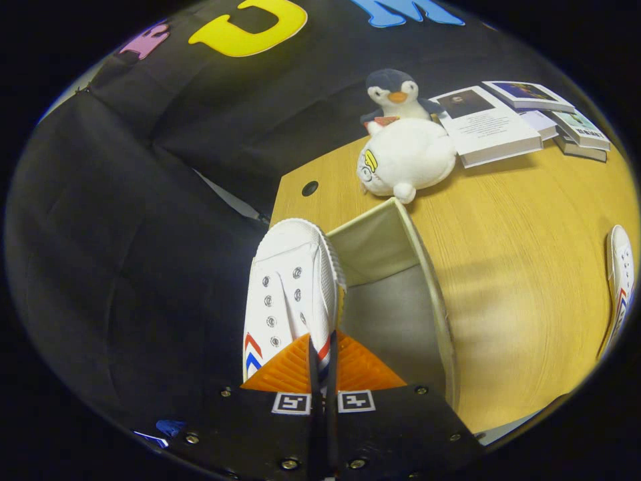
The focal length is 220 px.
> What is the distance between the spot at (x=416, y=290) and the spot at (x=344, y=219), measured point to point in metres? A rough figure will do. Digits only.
0.24
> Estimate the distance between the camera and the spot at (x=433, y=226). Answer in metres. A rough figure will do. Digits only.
0.33
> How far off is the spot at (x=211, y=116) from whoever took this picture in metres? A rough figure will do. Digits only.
0.58
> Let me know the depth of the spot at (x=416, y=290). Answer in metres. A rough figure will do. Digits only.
0.30
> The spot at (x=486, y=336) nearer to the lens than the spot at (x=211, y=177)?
Yep
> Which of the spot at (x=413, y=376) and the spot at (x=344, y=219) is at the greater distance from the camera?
spot at (x=344, y=219)
